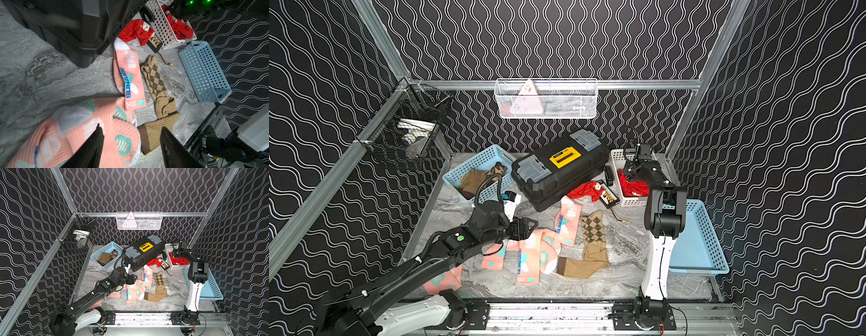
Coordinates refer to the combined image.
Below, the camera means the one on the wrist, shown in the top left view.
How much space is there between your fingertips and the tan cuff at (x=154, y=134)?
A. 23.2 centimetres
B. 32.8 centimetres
A
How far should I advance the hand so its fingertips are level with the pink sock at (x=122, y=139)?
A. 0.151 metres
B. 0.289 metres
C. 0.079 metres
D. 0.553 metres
C
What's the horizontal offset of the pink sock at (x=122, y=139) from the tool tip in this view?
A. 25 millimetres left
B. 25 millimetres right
A
